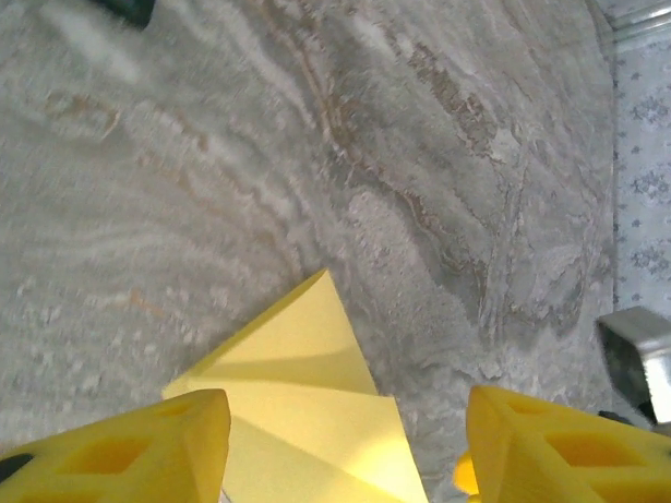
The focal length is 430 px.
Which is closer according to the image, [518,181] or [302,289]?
[302,289]

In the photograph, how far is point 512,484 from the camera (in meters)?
0.070

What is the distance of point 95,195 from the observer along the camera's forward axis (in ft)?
0.495

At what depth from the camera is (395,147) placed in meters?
0.266

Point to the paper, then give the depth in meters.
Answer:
(313, 393), 0.210 meters

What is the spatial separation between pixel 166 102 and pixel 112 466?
0.138 m

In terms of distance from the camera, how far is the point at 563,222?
469 mm

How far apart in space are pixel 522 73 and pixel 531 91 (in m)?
0.024

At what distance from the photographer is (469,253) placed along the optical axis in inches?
12.95

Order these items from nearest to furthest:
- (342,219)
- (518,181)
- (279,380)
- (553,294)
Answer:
1. (279,380)
2. (342,219)
3. (518,181)
4. (553,294)

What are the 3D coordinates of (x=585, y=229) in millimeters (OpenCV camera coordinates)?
(308, -27, 520)

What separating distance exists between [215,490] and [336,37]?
8.69 inches

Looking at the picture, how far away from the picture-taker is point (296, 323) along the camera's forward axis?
0.204 metres

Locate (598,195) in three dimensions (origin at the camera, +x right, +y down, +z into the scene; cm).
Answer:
(34.9, -7.4, 55.9)

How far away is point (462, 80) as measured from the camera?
320 mm

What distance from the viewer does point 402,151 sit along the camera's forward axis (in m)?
0.271

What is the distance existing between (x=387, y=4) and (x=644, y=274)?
0.600m

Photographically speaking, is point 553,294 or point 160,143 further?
point 553,294
